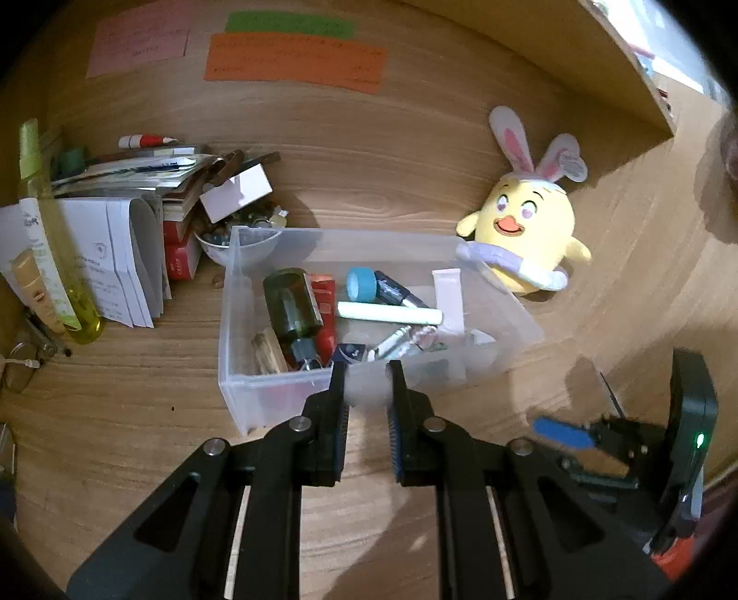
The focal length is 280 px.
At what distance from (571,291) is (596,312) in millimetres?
57

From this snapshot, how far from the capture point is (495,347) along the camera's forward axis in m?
0.203

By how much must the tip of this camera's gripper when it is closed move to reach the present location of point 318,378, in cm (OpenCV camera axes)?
(-2.7, 0.8, 1.8)

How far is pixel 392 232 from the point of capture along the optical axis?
0.956 feet

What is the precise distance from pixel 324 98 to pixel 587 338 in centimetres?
49.5

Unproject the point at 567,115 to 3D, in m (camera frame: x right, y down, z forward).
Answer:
(0.336, -0.310, 0.315)

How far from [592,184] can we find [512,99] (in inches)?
7.02

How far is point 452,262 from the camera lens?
0.343m

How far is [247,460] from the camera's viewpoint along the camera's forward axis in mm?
68

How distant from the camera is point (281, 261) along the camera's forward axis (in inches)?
10.72

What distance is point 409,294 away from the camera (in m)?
0.298

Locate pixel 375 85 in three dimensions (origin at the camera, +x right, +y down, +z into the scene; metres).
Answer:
(0.008, -0.257, 0.271)

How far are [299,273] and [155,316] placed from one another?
15.9cm

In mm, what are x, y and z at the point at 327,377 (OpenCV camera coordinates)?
(-23, 43, 149)

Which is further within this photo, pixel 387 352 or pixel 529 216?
pixel 529 216

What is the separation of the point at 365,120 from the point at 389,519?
0.402 m

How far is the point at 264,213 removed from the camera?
299 mm

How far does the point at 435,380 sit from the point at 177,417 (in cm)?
20.6

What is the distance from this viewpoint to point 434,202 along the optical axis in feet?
1.345

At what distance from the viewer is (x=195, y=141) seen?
0.251 metres

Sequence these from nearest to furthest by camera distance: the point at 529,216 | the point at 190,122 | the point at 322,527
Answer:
1. the point at 322,527
2. the point at 190,122
3. the point at 529,216

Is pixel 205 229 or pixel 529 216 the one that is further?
pixel 529 216

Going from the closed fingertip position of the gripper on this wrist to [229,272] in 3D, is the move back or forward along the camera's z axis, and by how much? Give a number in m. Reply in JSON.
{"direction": "forward", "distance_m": 0.057}

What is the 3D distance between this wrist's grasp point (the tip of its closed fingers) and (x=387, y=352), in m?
0.119

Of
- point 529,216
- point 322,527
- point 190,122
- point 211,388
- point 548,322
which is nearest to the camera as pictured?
point 322,527

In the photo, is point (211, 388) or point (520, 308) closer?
point (211, 388)

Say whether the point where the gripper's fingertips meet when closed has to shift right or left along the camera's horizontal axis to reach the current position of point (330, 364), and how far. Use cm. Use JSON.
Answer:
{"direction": "left", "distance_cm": 3.1}
